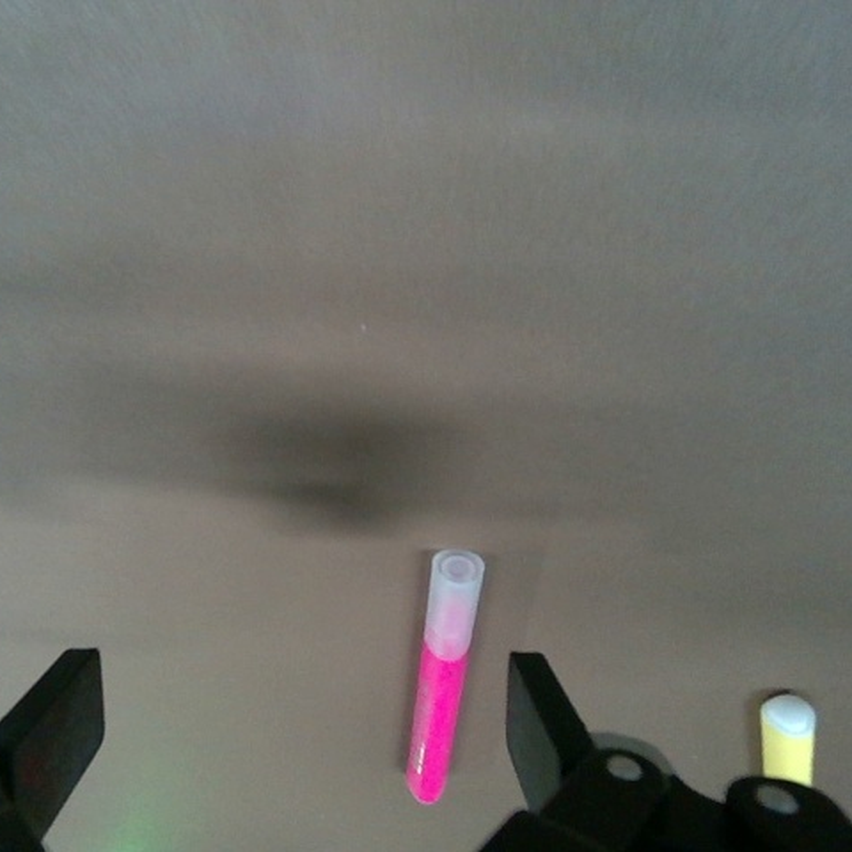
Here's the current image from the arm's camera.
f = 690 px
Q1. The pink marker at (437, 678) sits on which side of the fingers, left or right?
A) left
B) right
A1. B) right

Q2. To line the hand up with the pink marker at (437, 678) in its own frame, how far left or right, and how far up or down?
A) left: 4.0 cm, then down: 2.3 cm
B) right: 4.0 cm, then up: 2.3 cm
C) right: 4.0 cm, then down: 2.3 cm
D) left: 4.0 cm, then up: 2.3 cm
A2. C) right: 4.0 cm, then down: 2.3 cm

